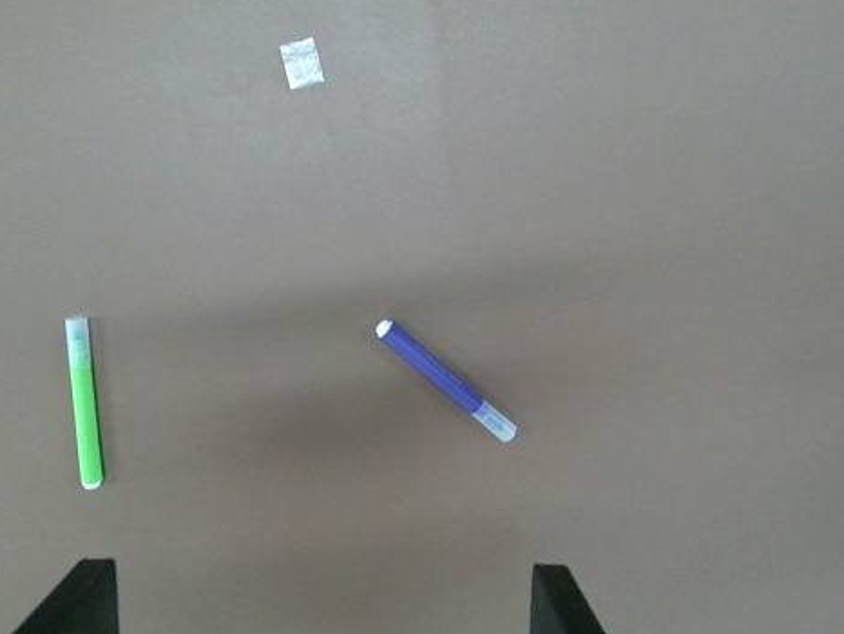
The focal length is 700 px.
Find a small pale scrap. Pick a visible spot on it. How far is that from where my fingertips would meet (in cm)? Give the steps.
Where the fingertips would meet: at (327, 579), depth ≈ 16.4 cm
Small pale scrap: at (303, 62), depth ≈ 47.7 cm
Ahead = object depth − fingertip depth = 47.7 − 16.4 = 31.3 cm
Right of the fingertips ≈ -3.6 cm
Down from the fingertips ≈ -23.3 cm
Distance = √(ahead² + right² + down²) = √(31.3² + (-3.6)² + (-23.3)²) = 39.2 cm
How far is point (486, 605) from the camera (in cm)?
56.7
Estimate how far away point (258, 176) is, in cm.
49.2
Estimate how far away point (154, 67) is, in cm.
47.5
